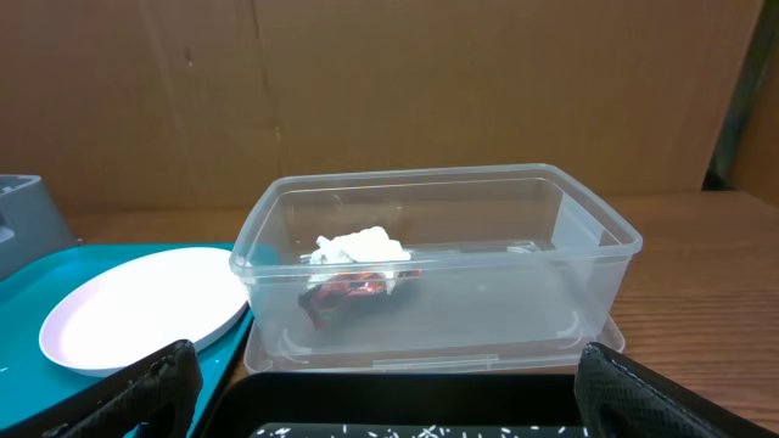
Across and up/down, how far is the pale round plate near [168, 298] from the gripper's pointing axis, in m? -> Go 0.229 meters to the left and 0.177 meters down.
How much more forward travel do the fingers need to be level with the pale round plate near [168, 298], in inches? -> 10.4 inches more.
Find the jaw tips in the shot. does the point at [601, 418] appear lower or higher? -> In the shot, the point at [601, 418] appears lower than the jaw tips.
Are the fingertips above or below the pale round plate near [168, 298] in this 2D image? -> In the 2D image, the fingertips are below the pale round plate near [168, 298].
